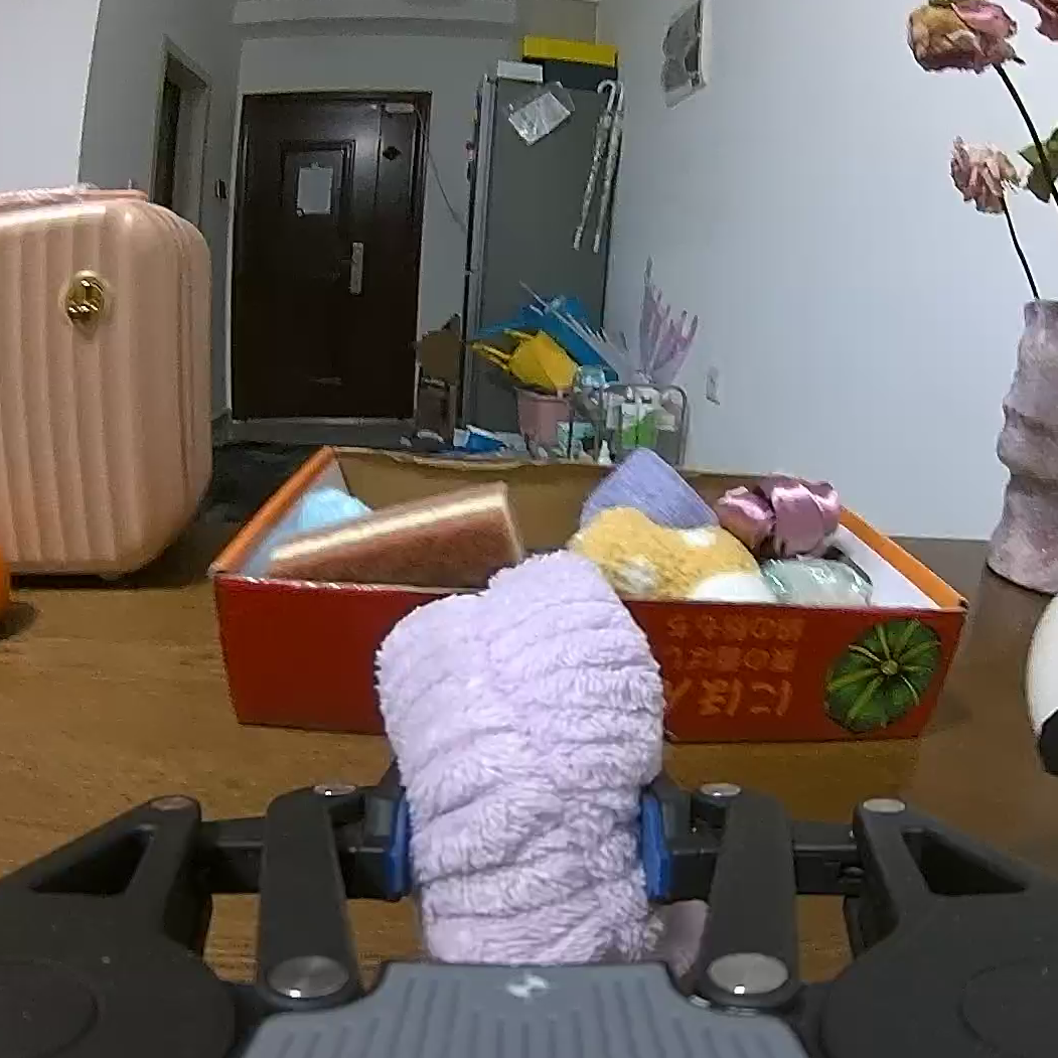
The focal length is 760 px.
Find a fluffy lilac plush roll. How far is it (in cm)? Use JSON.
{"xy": [520, 698], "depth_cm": 11.3}
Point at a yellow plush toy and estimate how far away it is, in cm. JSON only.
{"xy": [648, 561], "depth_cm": 36.9}
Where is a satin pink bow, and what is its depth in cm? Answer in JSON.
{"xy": [783, 515], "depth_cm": 37.1}
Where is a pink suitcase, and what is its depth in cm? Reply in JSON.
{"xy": [6, 365], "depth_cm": 34.4}
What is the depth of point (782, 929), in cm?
6.5
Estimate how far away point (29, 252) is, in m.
0.324
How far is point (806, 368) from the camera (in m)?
1.362
